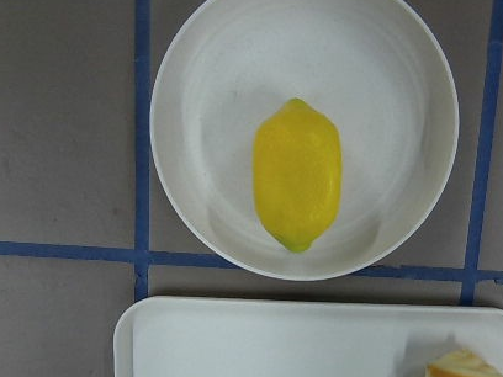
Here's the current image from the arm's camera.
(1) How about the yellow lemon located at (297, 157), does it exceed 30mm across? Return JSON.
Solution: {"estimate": true}
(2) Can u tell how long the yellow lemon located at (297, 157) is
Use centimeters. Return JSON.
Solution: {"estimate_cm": 9.4}
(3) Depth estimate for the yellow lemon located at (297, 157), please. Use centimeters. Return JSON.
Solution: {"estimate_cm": 33.4}
